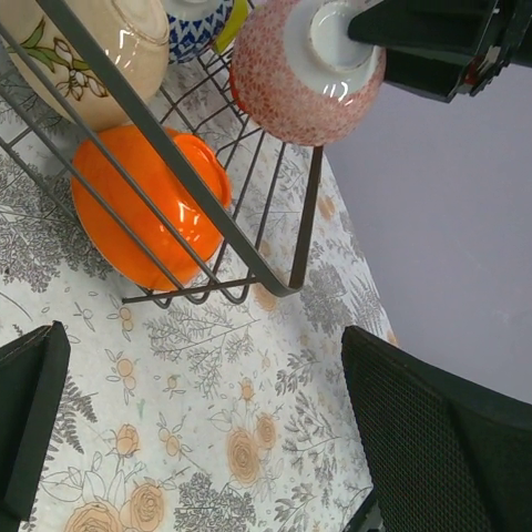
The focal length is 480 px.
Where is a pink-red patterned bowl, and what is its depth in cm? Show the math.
Pixel: (307, 74)
Opposite edges: (231, 73), (384, 73)
Apparent size = 384 - 231 = 153 px
Real size ≈ 10.5 cm
Depth = focal length × real size / apparent size = 480 × 10.5 / 153 = 32.9 cm
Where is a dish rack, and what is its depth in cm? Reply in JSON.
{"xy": [238, 244], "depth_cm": 23.6}
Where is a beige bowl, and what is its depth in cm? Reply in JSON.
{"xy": [128, 22], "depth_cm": 28.2}
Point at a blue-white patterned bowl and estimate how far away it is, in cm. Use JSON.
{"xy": [193, 38], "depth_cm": 37.9}
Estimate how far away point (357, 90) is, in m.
0.321
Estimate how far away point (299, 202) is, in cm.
64.6
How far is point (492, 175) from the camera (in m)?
0.742
